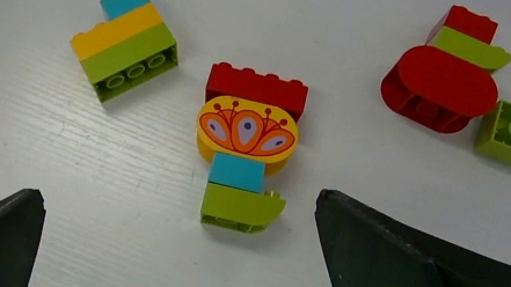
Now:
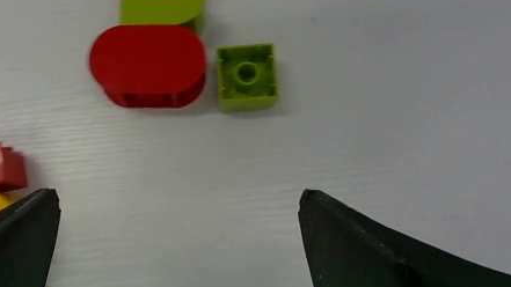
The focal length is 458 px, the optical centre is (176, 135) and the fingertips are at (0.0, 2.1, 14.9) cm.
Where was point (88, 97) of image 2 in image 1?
[366, 90]
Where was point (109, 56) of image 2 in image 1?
[417, 63]
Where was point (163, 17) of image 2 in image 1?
[472, 57]
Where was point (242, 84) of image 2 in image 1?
out of view
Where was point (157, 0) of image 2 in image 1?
[470, 43]
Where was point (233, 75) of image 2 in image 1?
[506, 126]
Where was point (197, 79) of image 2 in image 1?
[483, 113]
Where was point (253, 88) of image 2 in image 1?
out of view
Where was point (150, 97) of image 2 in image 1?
[429, 109]
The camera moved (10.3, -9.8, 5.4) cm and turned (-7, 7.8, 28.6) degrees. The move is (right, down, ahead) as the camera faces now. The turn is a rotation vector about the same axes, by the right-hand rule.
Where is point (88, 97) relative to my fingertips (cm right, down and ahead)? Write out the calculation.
Match in image 1: (366, 90)
Lens distortion: small
Without the rotation = (366, 90) rotated by (7, -7.8, -28.6) degrees = (246, -33)
Shift in x = 246 - 88 = 158 px
Pixels from centre = 246 - 176 = 70 px
Depth = (focal length * move right - pixels from centre * move ahead) / shift = (458 * 10.3 - 70 * 5.4) / 158 = (4717.4 - 378) / 158 = 4339.4 / 158 = 27.5 cm
Right of the camera = (x - centre x) * depth / focal length = (88 - 176) * 27.5 / 458 = -5.3 cm
Down from the camera = (y - centre y) * depth / focal length = (97 - 135) * 27.5 / 458 = -2.3 cm
From the fingertips = (right, down, depth) - fingertips = (-5.3, -2.3, 27.5) - (0.0, 2.1, 14.9) = (-5.3, -4.4, 12.6) cm
Between the fingers? no
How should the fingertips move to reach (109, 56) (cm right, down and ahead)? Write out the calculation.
Match in image 1: (417, 63)
Lens distortion: small
Without the rotation = (417, 63) rotated by (7, -7.8, -28.6) degrees = (277, -80)
Shift in x = 277 - 109 = 168 px
Pixels from centre = 277 - 176 = 101 px
Depth = (focal length * move right - pixels from centre * move ahead) / shift = (458 * 10.3 - 101 * 5.4) / 168 = (4717.4 - 545.4) / 168 = 4172 / 168 = 24.8 cm
Right of the camera = (x - centre x) * depth / focal length = (109 - 176) * 24.8 / 458 = -3.6 cm
Down from the camera = (y - centre y) * depth / focal length = (56 - 135) * 24.8 / 458 = -4.3 cm
From the fingertips = (right, down, depth) - fingertips = (-3.6, -4.3, 24.8) - (0.0, 2.1, 14.9) = (-3.6, -6.4, 9.9) cm
Between the fingers? no
